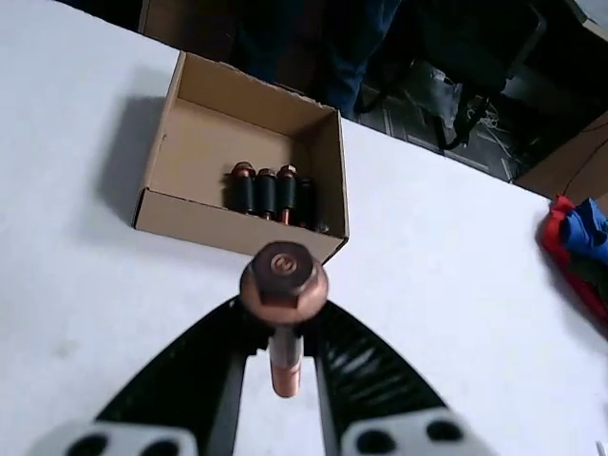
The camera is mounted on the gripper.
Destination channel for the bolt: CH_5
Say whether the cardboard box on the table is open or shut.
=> The cardboard box is open at the top.
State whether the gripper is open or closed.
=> Closed around a bolt
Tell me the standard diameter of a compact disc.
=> 120 millimetres
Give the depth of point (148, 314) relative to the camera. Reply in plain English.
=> Point (148, 314) sits about 28.5 cm away.
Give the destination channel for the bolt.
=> The destination channel for the bolt is CH_5.
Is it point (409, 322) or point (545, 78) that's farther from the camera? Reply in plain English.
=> Point (545, 78) is more distant.
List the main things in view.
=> Gripper, copper-coloured bolt, cardboard box with bolts and black sleeves, white table, red and blue cloth, person's legs
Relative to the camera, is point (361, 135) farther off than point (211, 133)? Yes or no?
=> Yes.
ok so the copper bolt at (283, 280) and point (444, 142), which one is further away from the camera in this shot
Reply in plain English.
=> That's point (444, 142).
